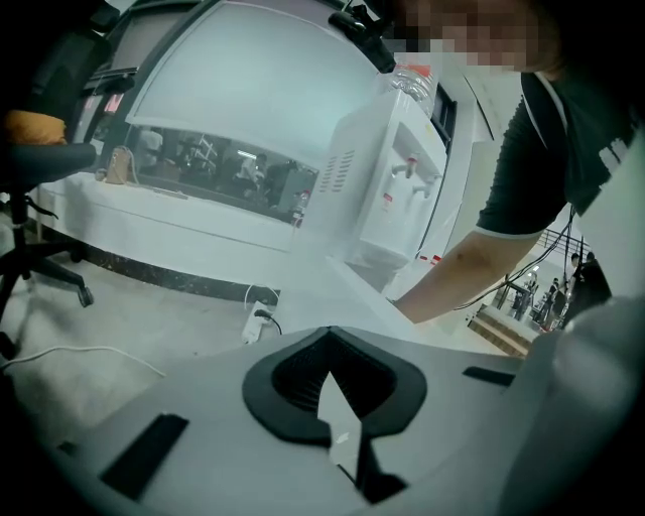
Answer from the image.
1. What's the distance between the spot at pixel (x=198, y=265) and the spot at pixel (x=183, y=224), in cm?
17.7
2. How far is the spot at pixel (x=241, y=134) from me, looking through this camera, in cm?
68.1
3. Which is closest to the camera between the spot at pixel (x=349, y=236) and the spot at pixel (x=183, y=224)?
spot at pixel (x=349, y=236)
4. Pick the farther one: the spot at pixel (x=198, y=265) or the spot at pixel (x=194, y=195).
spot at pixel (x=194, y=195)
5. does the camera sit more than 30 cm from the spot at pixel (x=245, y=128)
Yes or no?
yes
